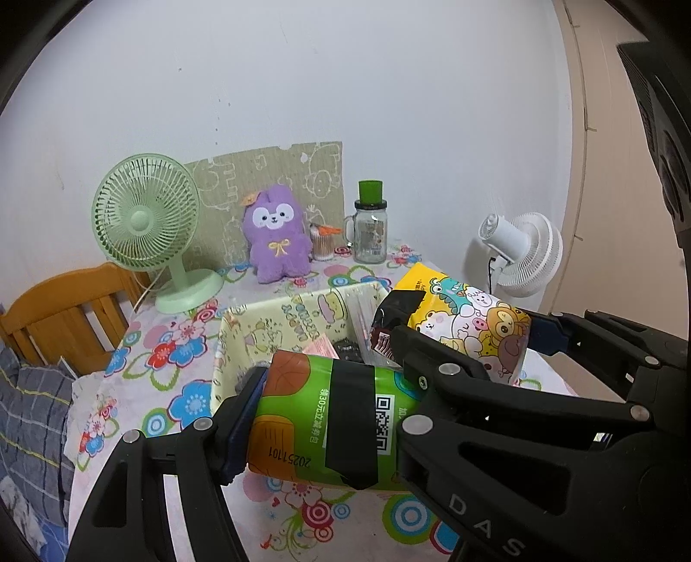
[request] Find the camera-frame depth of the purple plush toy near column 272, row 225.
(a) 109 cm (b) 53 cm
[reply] b
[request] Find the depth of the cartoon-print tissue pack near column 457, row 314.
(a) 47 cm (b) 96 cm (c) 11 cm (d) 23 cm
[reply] c
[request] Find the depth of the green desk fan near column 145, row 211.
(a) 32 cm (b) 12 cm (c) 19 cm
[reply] a
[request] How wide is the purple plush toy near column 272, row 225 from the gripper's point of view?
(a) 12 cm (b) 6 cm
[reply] a
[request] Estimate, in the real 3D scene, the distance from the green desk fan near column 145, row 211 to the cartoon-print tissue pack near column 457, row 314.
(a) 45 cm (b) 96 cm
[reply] a
